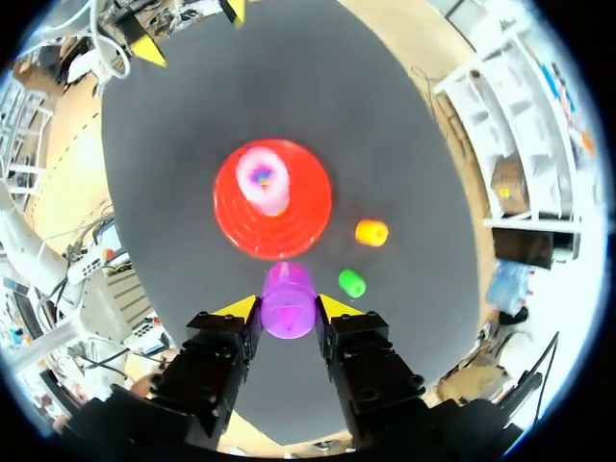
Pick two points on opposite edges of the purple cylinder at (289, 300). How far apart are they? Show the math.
Physical span ≈ 2.9 cm
Edges: (262, 300), (315, 300)
Span in the image = 315 − 262 = 53 px
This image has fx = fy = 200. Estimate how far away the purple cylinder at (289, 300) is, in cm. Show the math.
Depth = focal length × physical span ÷ span in the image = 200 × 2.9 ÷ 53 = 10.9 cm
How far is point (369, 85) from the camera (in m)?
0.29
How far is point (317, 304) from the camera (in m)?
0.11
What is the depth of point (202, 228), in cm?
29.7
